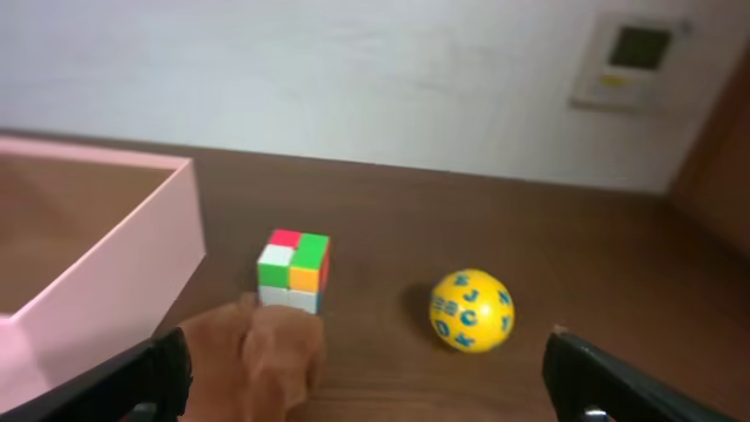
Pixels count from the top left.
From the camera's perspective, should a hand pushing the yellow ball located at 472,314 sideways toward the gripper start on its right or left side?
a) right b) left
a

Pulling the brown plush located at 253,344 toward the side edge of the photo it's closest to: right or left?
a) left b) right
a

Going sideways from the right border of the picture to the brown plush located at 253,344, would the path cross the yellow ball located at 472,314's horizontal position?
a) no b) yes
b

